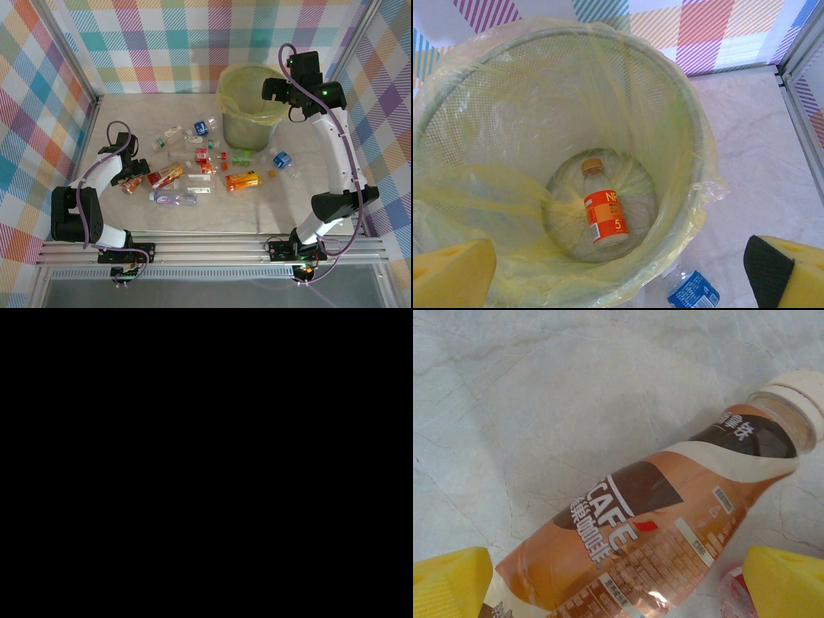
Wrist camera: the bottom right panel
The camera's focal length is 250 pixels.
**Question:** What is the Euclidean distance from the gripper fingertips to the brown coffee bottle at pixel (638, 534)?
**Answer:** 1.7 cm

